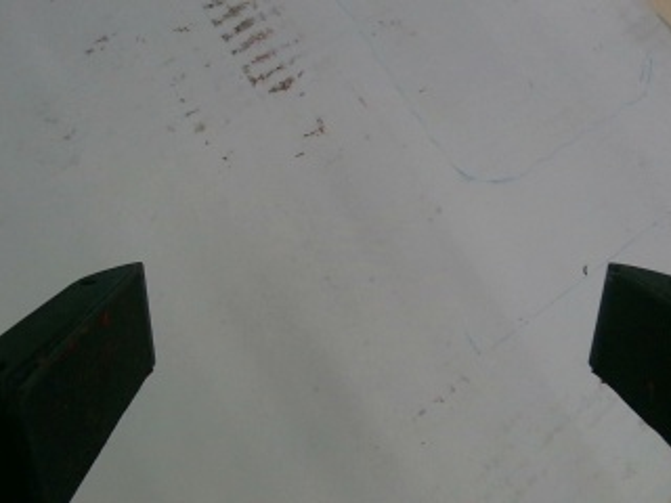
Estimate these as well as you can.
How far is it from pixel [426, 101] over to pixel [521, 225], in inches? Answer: 3.7 inches.
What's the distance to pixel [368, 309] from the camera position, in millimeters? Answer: 245 millimeters.
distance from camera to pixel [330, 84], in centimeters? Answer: 27.1 centimeters.
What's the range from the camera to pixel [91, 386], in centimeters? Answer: 6.9 centimeters.
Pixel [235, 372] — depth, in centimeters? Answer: 22.8 centimeters.
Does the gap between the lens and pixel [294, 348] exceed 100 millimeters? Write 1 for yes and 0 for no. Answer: 1
